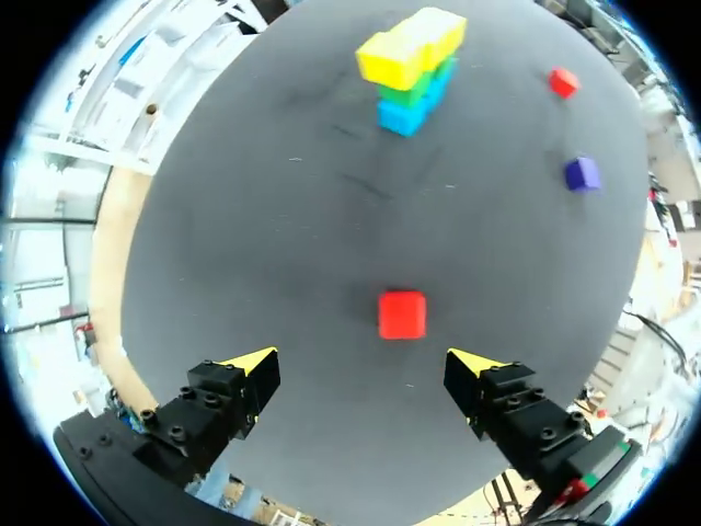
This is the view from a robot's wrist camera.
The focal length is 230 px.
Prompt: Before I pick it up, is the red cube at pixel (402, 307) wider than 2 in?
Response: no

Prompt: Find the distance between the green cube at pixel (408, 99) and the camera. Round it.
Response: 5 in, roughly.

